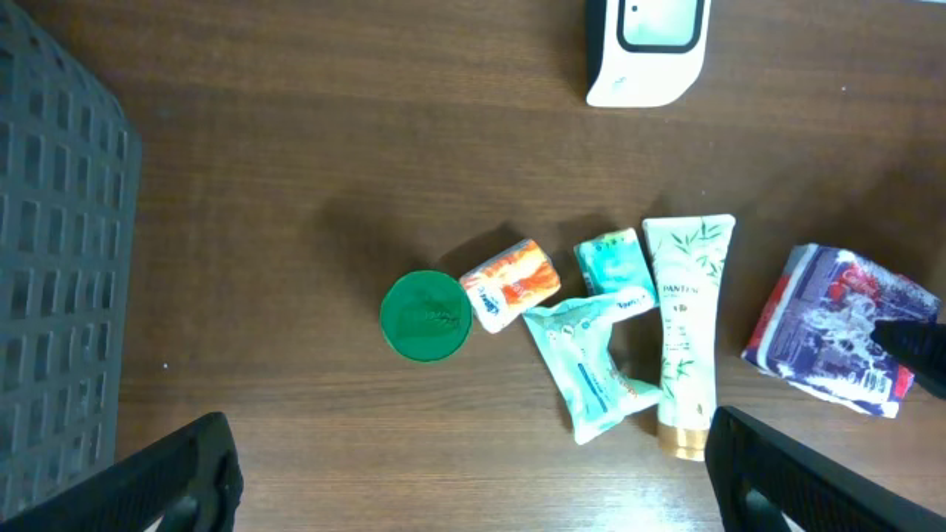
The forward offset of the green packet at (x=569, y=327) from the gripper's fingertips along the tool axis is 0.268 metres.
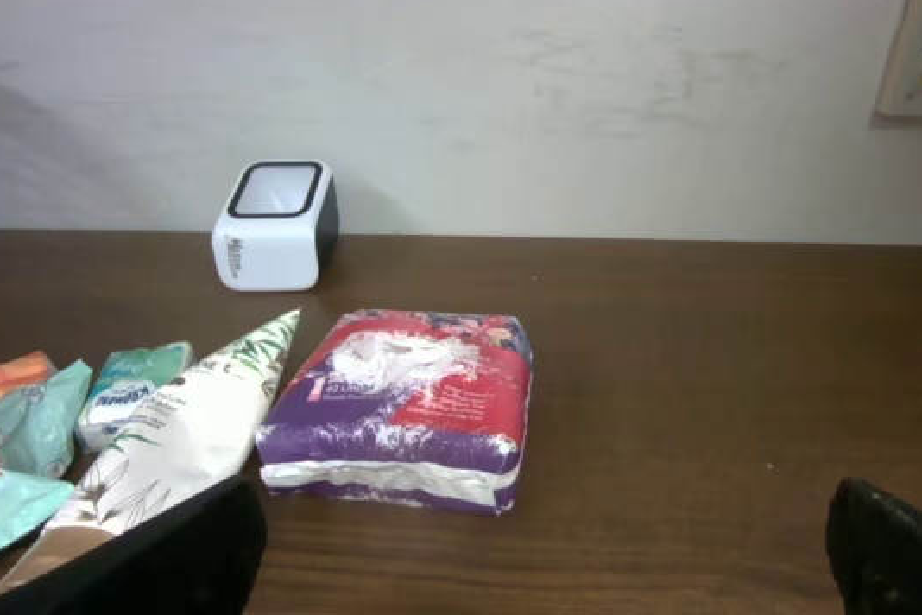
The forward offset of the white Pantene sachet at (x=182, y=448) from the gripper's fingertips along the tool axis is 0.159 metres.
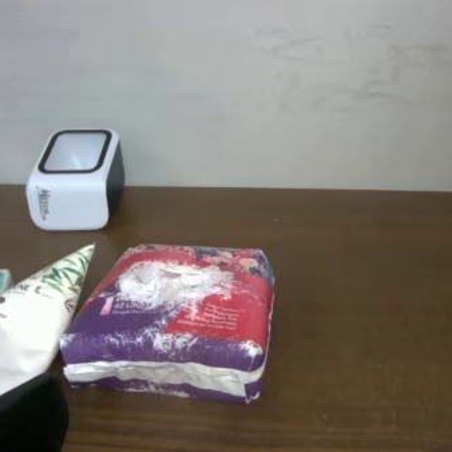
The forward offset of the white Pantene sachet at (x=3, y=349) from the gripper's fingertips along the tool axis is 0.160 metres.
